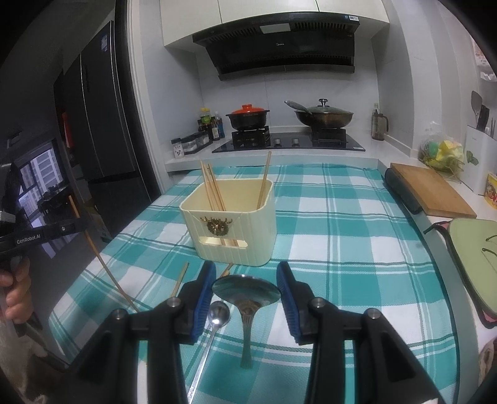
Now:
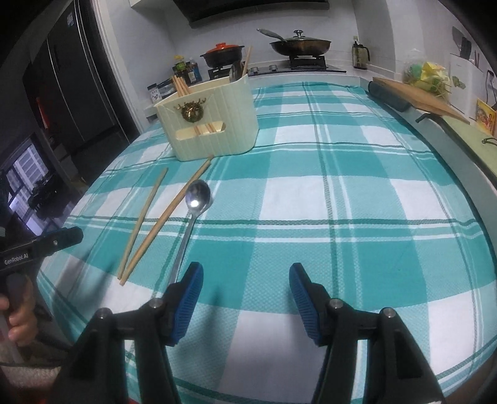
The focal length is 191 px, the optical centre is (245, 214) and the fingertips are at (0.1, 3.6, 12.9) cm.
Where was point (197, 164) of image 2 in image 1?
[217, 269]
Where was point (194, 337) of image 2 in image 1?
out of view
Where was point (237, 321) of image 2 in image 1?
out of view
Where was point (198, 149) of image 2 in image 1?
[219, 255]
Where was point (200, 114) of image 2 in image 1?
[225, 230]
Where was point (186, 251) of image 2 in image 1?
[207, 359]
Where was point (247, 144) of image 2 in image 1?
[265, 258]
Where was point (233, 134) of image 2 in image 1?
[253, 252]
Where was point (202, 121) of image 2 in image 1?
[226, 237]
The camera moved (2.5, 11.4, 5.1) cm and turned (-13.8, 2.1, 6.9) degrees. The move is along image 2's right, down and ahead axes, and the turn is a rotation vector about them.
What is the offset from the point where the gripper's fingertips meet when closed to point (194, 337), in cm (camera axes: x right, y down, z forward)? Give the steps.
Match in image 1: out of view, so can't triangulate
Estimated depth ~ 13.6 cm
Right of the camera ~ -4.3 cm
Down from the camera ~ 10.5 cm
Offset = (right, down, depth) - fingertips = (-4.3, 10.5, 13.6) - (0.1, 3.6, 12.9) = (-4.4, 6.9, 0.7) cm
Would the fingertips close on that exact spot? no
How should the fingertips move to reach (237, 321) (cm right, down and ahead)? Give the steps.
Match in image 1: out of view, so can't triangulate
Estimated depth ~ 14.2 cm
Right of the camera ~ -0.6 cm
Down from the camera ~ 8.9 cm
Offset = (right, down, depth) - fingertips = (-0.6, 8.9, 14.2) - (0.1, 3.6, 12.9) = (-0.7, 5.3, 1.3) cm
Would the fingertips close on that exact spot? no
